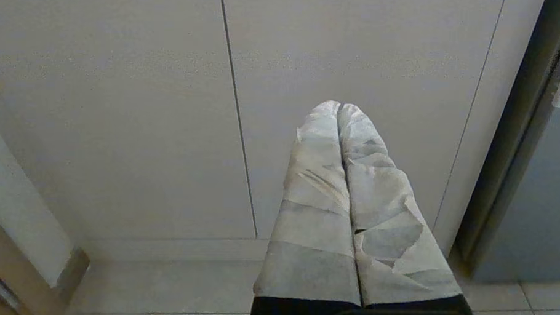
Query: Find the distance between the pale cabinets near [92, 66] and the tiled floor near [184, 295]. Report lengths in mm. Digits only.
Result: 669
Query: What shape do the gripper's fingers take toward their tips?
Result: tapered with rounded ends
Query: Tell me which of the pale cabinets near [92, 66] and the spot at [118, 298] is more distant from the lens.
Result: spot at [118, 298]
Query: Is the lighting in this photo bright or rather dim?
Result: rather dim
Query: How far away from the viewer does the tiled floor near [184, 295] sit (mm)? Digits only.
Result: 1121
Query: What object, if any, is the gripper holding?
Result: nothing
